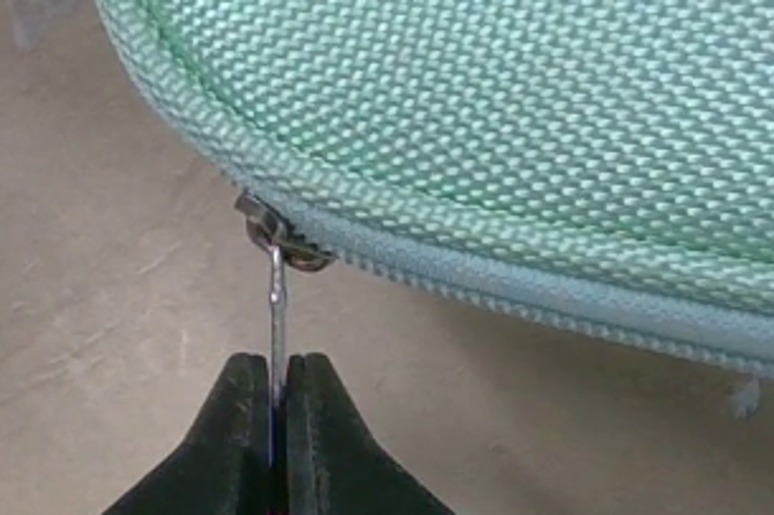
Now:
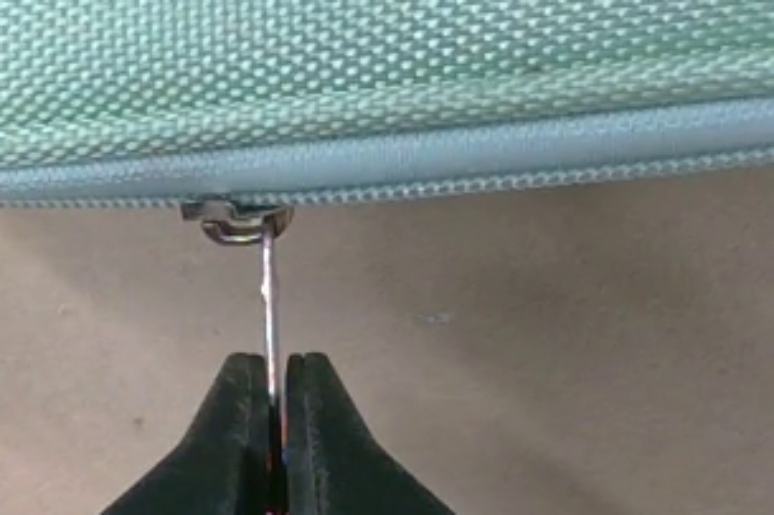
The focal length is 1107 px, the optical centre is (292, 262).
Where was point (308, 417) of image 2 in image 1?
on the gripper
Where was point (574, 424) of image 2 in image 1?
out of view
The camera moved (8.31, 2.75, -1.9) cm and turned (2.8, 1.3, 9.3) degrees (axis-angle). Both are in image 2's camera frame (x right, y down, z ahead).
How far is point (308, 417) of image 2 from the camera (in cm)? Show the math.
Match in image 1: it moves with the camera, so can't triangulate
Depth ≈ 11.5 cm
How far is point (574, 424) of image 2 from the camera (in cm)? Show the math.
Match in image 1: out of view, so can't triangulate
Depth ≈ 19.9 cm
